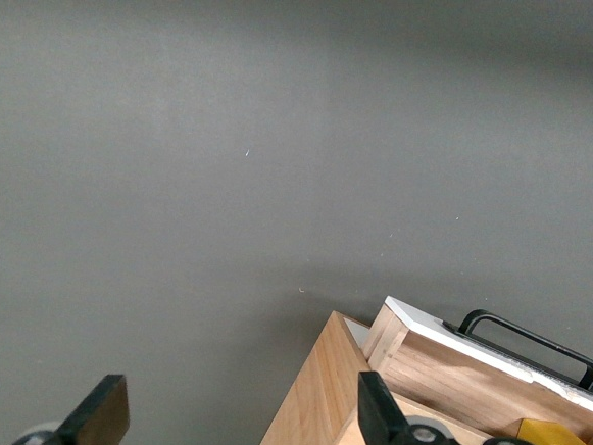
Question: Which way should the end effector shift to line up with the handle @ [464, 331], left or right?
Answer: The handle @ [464, 331]? right.

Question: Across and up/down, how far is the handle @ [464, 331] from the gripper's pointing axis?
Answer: Move 0.216m right and 0.046m down.

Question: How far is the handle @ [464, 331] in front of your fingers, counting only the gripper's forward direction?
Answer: 0.248m forward.

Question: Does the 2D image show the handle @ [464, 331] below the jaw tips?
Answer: No.

